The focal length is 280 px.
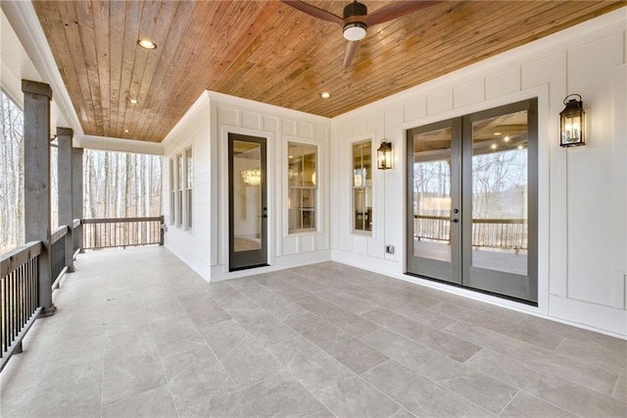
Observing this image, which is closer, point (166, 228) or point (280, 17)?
point (280, 17)

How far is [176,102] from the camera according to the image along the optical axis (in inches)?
193

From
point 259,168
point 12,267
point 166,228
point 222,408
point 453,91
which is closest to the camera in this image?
point 222,408

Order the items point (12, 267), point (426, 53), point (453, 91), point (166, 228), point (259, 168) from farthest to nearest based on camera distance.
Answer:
point (166, 228), point (259, 168), point (453, 91), point (426, 53), point (12, 267)

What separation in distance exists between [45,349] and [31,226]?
1484 mm

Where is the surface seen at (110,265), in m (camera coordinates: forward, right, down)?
(5.64, -4.04, 1.12)

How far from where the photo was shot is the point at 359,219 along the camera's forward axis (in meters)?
5.45

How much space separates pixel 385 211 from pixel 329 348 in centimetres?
284

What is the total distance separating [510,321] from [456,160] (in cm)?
205

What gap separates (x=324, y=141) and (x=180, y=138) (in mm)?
3242

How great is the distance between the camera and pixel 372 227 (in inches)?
199

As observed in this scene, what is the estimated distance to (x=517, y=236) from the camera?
3373 millimetres

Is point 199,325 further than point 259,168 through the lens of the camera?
No

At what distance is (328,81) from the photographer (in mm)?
4051

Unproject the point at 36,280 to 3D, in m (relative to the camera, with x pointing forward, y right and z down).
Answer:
(3.18, -3.10, 0.80)

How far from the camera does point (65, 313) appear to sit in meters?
3.25

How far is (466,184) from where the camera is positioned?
3.76m

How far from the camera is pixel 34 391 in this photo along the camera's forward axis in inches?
75.1

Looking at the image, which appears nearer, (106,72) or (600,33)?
(600,33)

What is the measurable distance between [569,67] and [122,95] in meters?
5.92

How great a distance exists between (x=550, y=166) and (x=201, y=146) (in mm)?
4921

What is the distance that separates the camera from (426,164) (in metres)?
4.29

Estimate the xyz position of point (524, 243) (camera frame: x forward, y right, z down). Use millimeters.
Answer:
(3309, 2457, 405)
